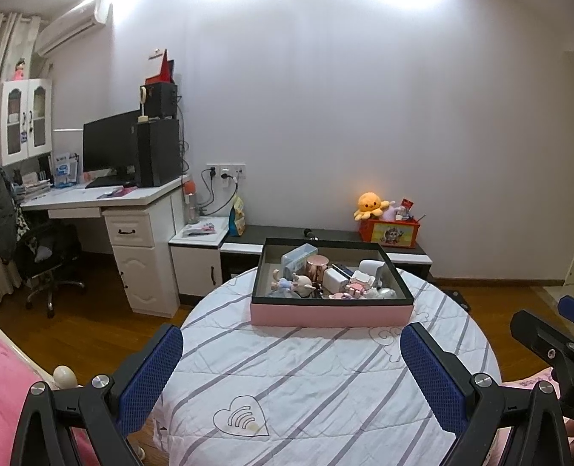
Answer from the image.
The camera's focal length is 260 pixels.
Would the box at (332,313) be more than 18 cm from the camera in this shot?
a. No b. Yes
b
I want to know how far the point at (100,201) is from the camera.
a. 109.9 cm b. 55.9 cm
a
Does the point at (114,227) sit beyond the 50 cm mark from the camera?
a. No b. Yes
b
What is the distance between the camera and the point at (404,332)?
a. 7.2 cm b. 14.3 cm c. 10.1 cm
c
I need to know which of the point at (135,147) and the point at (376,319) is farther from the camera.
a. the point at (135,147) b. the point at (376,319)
a
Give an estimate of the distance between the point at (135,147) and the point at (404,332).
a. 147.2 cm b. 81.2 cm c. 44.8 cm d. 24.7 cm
a
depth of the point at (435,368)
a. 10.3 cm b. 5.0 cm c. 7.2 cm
c
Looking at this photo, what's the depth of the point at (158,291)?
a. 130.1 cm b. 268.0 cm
a
